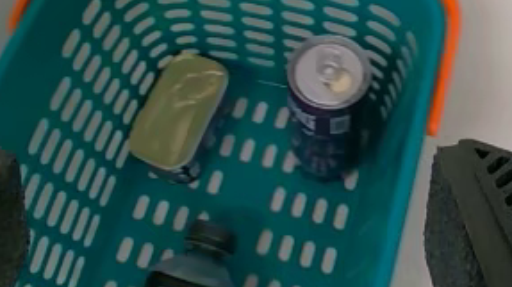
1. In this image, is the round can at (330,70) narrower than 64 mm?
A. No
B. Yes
B.
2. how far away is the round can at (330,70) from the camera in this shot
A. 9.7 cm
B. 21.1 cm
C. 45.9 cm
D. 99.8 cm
C.
